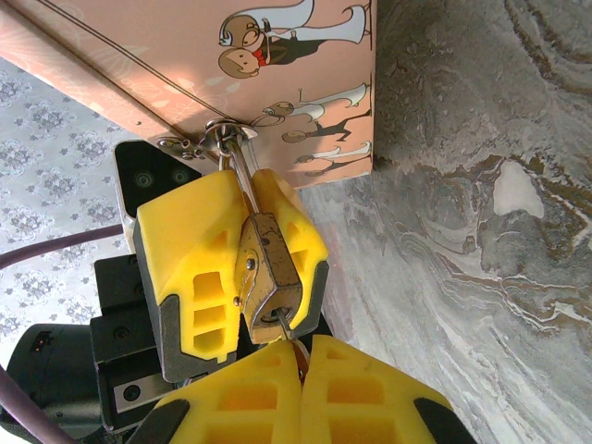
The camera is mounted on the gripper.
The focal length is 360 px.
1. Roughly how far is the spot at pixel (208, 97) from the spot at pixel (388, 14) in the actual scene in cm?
Approx. 12.2 centimetres
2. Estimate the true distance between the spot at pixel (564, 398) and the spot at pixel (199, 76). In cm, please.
Approx. 13.9 centimetres
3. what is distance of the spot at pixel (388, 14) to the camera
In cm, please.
Approx. 18.2 centimetres
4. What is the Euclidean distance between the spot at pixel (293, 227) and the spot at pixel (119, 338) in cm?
Approx. 9.3 centimetres
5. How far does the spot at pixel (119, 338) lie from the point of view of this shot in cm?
Approx. 14.8 centimetres
